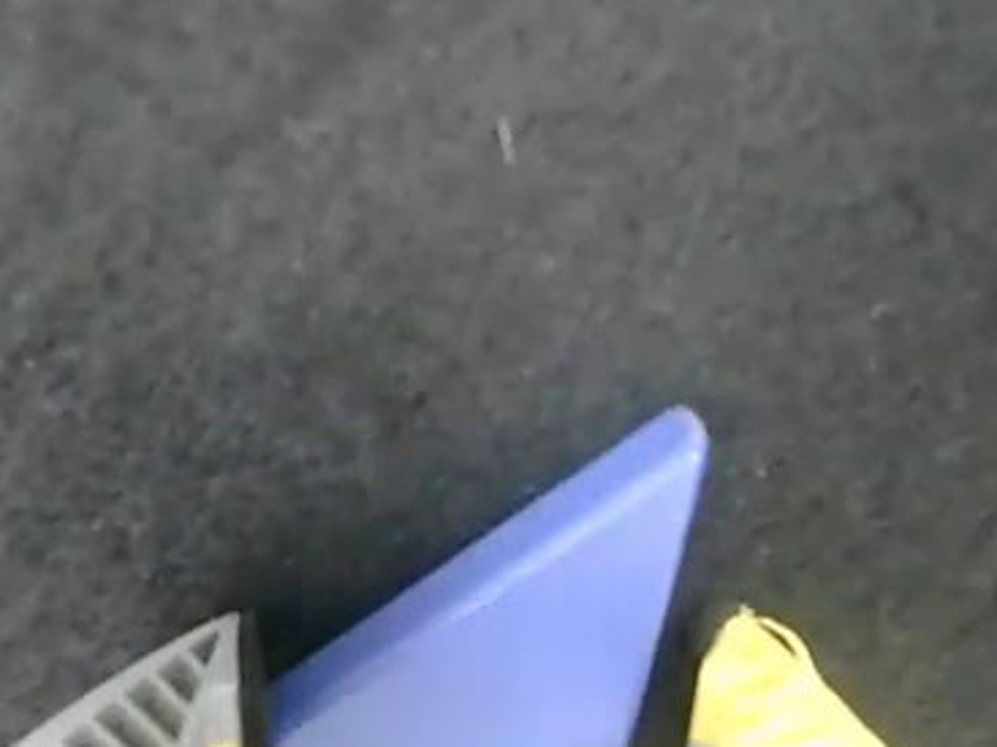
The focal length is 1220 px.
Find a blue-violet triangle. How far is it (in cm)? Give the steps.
Location: (495, 737)
Endpoints: (346, 631), (637, 712)
Size in the image = √((637 - 346)² + (712 - 631)²) = 302 px
Actual size ≈ 2.8 cm
Depth = focal length · actual size / size in the image = 1220 · 2.8 / 302 = 11.3 cm
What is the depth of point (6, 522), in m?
0.114
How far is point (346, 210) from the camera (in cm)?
10.2
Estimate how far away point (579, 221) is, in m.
0.103
